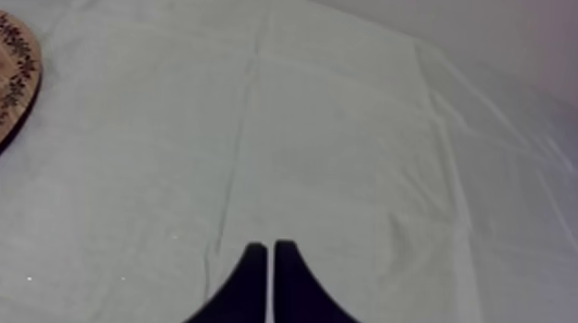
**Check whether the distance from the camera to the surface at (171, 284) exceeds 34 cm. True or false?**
false

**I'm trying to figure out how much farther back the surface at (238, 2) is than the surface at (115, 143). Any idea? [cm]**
21.1

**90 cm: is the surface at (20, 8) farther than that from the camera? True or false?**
false

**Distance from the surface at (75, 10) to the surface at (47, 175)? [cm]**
25.8

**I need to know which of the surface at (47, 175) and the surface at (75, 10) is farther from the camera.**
surface at (75, 10)

